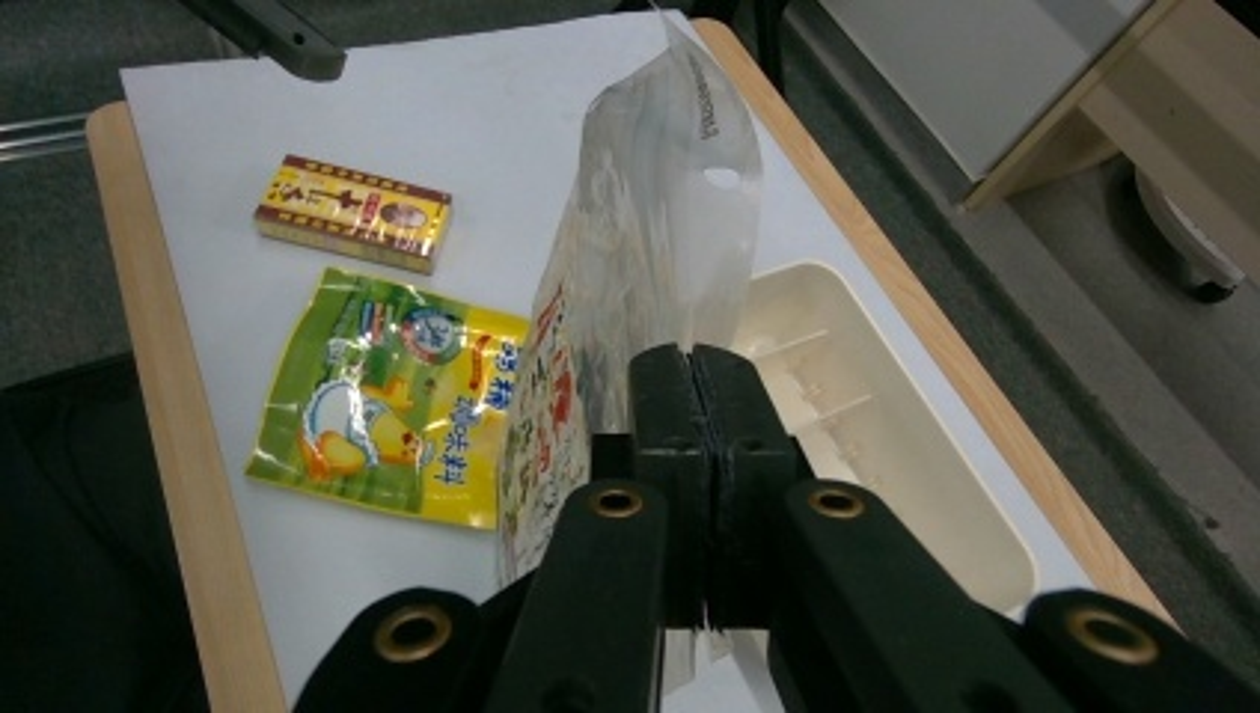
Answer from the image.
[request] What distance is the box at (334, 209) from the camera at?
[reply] 44.4cm or so.
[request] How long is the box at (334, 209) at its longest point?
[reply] Maybe 12.0cm.
